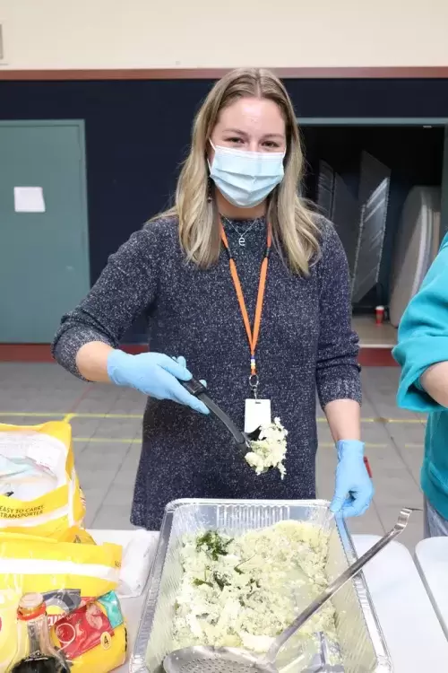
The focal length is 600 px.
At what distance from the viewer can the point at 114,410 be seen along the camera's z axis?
4523 mm

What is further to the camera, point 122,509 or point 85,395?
point 85,395

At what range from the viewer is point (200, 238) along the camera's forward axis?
1446 mm

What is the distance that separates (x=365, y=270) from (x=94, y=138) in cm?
296

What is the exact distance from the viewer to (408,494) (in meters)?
3.23

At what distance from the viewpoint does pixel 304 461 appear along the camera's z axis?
4.95 ft

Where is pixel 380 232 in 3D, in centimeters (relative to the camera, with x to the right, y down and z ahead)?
(161, -106, 617)

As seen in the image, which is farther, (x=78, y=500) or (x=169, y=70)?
(x=169, y=70)

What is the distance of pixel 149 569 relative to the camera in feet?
4.04

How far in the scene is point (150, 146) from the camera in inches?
215

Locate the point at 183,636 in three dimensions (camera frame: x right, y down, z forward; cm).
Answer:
(-7, 50, 99)

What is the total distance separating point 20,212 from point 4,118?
0.84 m

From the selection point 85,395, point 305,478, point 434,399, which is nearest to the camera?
point 434,399

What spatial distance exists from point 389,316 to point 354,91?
2.34 m

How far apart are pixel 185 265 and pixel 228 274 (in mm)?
109

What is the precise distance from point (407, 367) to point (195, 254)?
556 mm

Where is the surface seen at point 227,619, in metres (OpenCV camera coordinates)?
(0.01, 0.48, 1.02)

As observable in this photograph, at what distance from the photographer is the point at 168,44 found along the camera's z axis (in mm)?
5281

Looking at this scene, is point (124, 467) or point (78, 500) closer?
point (78, 500)

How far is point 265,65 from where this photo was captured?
5.29 metres

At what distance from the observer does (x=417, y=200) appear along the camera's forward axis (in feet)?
19.2

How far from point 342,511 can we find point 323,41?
4946mm

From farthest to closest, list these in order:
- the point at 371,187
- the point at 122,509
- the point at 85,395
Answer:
the point at 371,187 → the point at 85,395 → the point at 122,509
